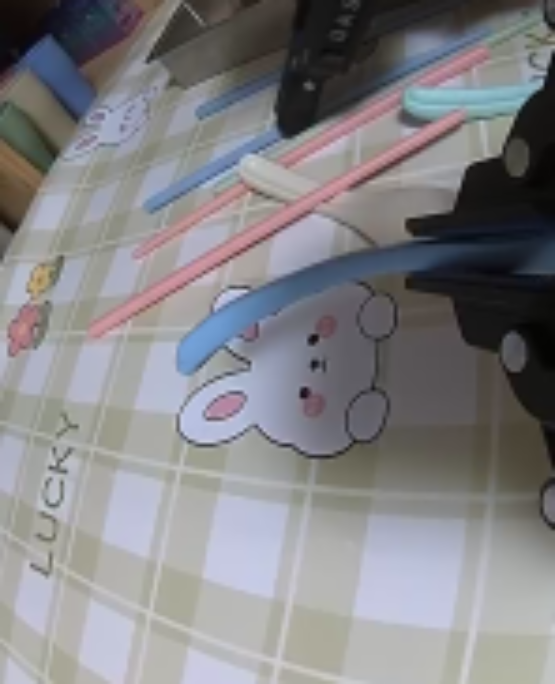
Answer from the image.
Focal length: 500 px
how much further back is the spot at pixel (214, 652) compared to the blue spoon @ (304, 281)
Approximately 33 millimetres.
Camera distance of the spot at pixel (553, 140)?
Approximately 63 millimetres.
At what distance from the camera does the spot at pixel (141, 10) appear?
Approximately 616 millimetres.
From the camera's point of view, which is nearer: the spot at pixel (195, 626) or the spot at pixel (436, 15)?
The spot at pixel (195, 626).
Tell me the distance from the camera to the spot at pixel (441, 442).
Approximately 150 millimetres.
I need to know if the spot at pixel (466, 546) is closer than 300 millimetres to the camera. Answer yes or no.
Yes.
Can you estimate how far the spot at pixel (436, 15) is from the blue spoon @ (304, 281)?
Approximately 220 millimetres.
